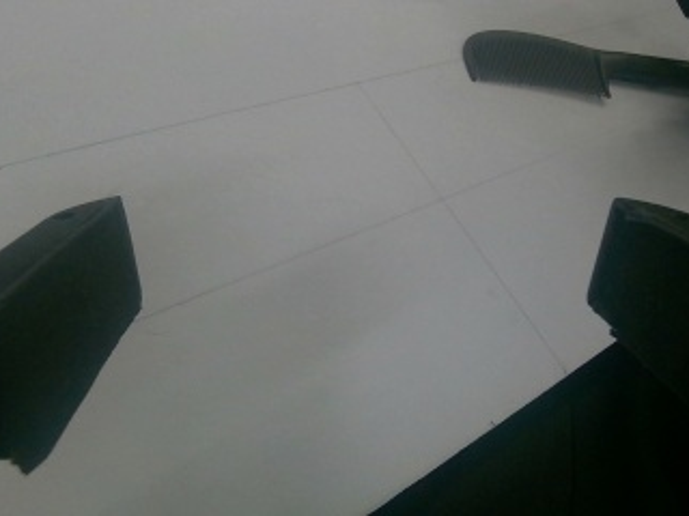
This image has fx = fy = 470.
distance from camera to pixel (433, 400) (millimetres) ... 202
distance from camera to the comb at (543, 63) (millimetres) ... 342
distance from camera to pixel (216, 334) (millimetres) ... 192
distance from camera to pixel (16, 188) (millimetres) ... 201
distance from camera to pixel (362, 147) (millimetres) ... 262
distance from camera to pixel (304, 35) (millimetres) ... 295
